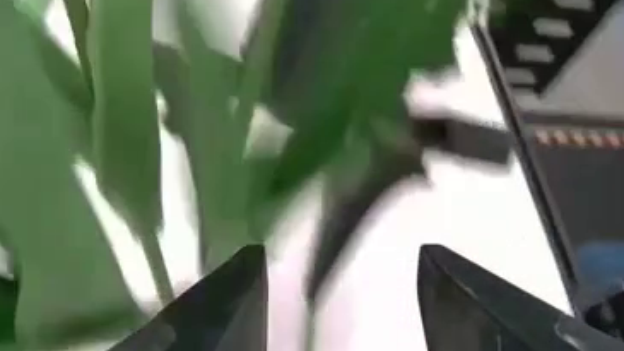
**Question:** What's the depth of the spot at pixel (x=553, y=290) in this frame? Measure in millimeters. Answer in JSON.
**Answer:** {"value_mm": 388}

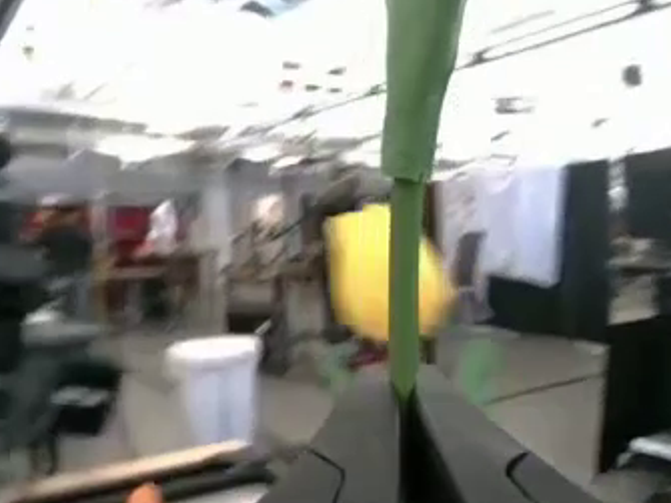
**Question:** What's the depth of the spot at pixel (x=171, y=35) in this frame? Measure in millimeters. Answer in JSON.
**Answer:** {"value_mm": 5007}

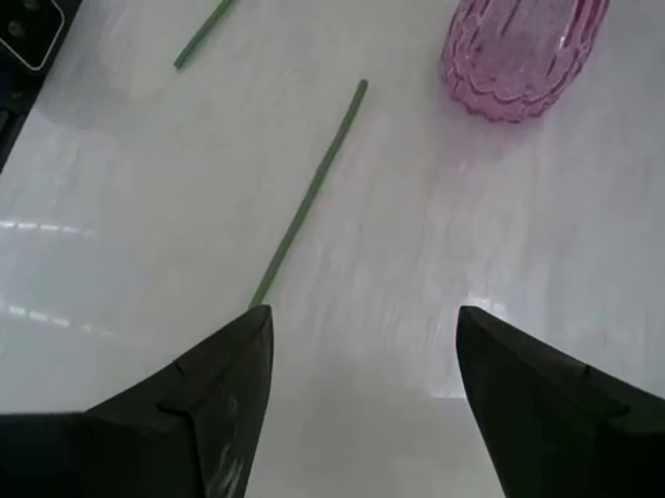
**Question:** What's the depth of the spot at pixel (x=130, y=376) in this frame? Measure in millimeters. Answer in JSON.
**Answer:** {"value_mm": 210}

